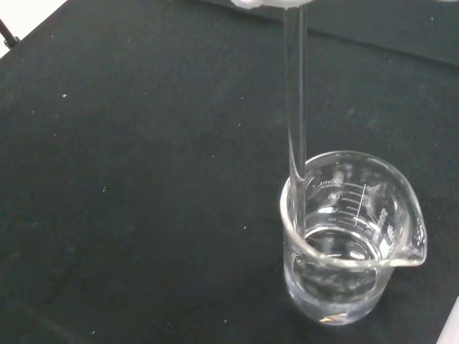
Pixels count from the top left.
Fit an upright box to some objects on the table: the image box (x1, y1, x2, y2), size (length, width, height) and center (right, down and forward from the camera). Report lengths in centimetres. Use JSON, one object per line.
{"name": "clear glass beaker", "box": [280, 151, 427, 325], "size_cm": [6.6, 6.6, 9.5], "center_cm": [6.5, 4.4, 26.0]}

